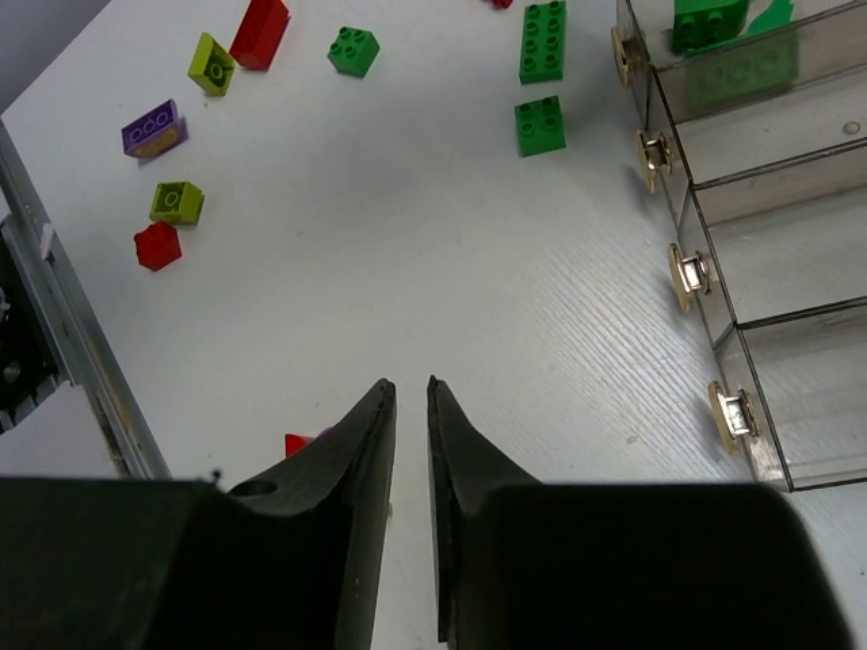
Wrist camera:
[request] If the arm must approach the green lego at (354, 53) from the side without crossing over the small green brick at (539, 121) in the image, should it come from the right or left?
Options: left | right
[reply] left
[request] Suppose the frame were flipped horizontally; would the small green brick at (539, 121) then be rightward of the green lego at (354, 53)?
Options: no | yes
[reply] no
